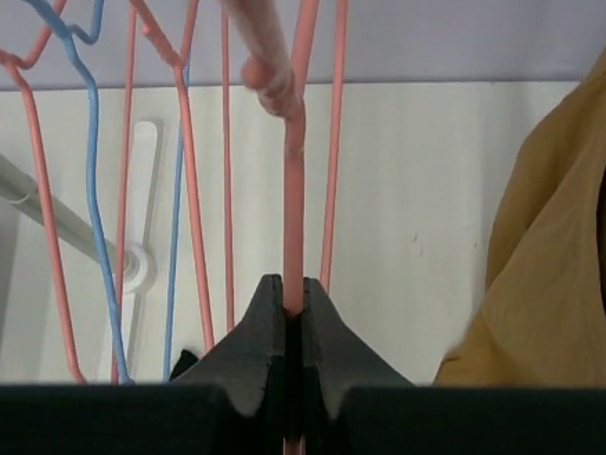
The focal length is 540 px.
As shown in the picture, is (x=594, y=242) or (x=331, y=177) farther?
(x=331, y=177)

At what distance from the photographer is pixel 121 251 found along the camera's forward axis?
55.7 cm

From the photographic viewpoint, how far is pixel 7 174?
34.7 cm

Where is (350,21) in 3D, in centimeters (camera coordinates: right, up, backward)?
(5.1, 22.2, -57.7)

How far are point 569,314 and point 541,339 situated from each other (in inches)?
1.86

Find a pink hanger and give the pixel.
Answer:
(292, 181)

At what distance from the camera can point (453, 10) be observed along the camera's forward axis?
560 mm

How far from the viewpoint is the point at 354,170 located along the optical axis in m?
0.645

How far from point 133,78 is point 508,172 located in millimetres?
477

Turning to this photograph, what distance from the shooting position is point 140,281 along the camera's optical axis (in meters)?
0.590

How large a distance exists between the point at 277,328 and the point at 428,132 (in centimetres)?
59.2

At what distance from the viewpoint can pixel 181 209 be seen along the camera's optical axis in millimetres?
641

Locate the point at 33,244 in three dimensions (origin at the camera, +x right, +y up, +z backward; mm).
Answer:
(-318, -19, -636)

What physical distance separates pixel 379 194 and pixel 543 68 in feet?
0.841

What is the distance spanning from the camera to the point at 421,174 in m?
0.640

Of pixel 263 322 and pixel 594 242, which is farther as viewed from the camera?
pixel 594 242

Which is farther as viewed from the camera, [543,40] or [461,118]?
[461,118]

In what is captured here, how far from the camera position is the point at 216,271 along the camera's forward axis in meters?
0.614
